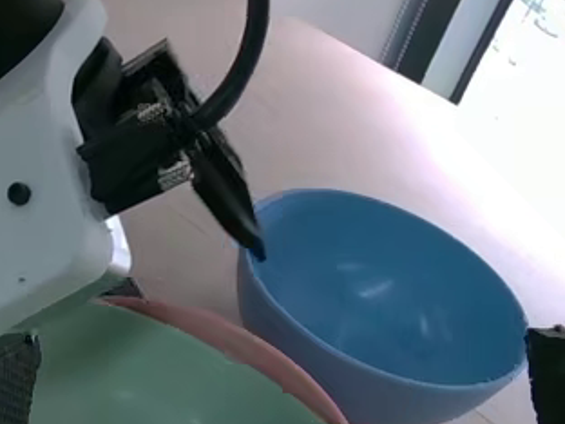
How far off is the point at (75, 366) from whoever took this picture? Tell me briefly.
24 centimeters, roughly.
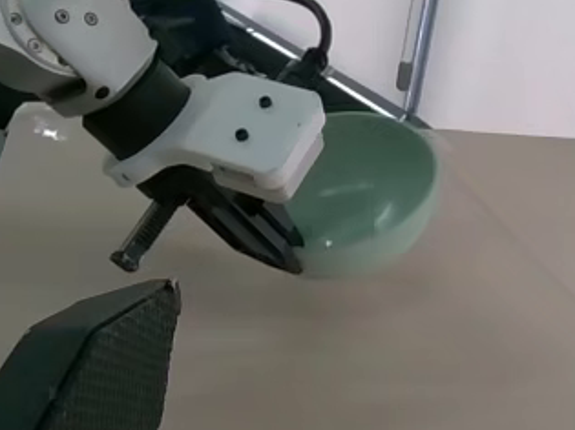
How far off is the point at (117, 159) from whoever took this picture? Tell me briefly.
33 centimeters, roughly.
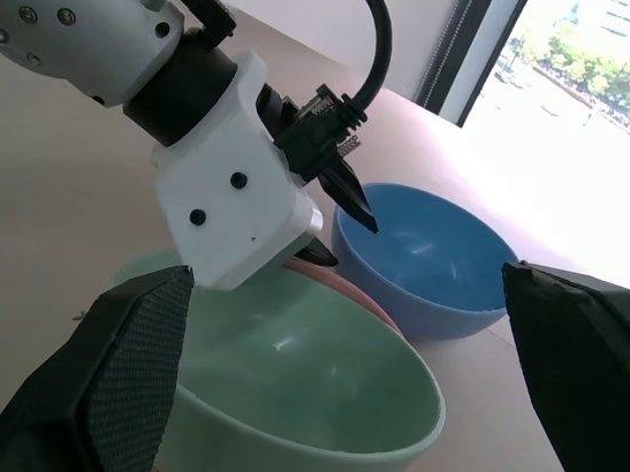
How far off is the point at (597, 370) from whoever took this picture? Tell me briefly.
7 centimeters, roughly.
